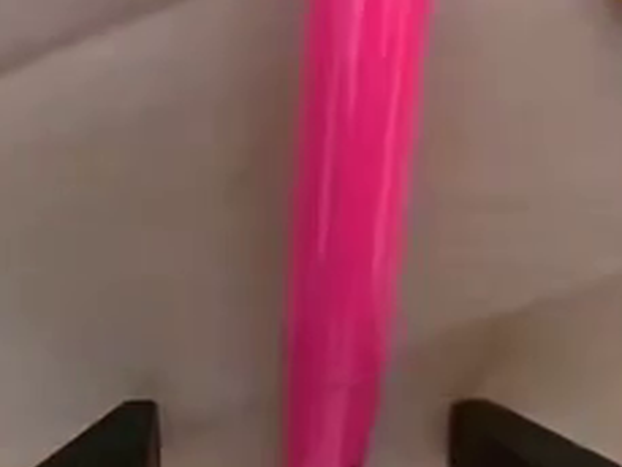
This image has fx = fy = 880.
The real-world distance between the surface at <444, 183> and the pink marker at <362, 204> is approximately 15 mm.
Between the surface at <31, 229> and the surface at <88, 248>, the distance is 7 mm.
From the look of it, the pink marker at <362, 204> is 87 mm from the camera.
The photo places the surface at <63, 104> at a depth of 93 mm.
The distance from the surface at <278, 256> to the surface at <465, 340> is 24 mm.
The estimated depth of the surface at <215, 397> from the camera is 105 mm.
